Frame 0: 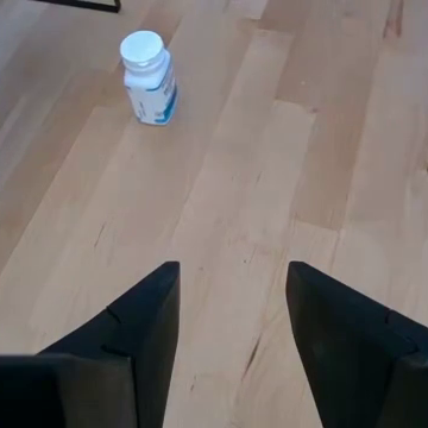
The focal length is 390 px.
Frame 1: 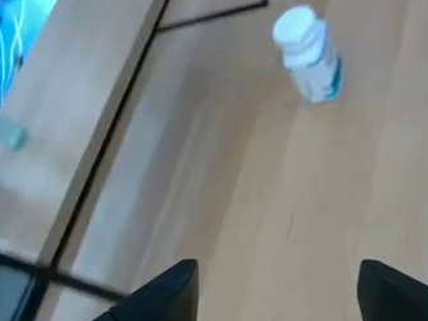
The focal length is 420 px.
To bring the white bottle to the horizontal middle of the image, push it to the left.
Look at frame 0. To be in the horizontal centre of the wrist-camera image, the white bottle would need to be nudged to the right.
